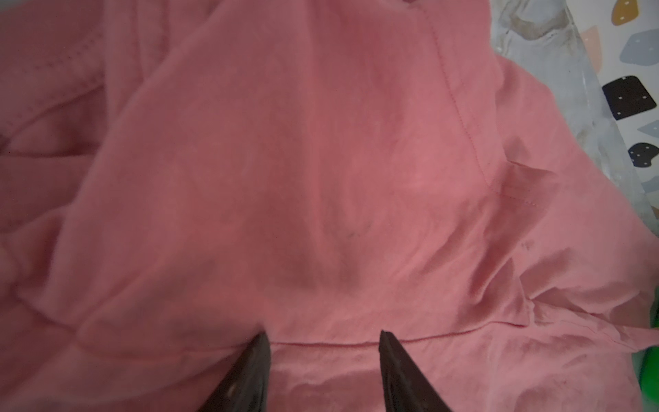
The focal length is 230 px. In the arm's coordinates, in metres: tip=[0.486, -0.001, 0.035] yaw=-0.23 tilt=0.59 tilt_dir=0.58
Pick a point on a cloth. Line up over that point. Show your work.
Cloth: pixel (285, 179)
Spot straight below the gripper: (312, 334)
Offset right in the picture ≈ -0.014 m
Offset up in the picture ≈ 0.064 m
Picture right, in the arm's axes = (cos(yaw), sin(yaw)) = (cos(-0.23), sin(-0.23)) = (0.974, -0.228)
Picture up, in the arm's axes = (-sin(yaw), cos(yaw)) = (0.228, 0.974)
Move = offset right × picture right + offset up × picture up = -0.014 × (0.974, -0.228) + 0.064 × (0.228, 0.974) = (0.001, 0.066) m
Target = tip + move = (0.486, -0.001) + (0.001, 0.066) = (0.487, 0.065) m
Length of the move = √(0.001² + 0.066²) = 0.066 m
Lined up to begin with (within 0.02 m)? 0.066 ≥ 0.02, so no
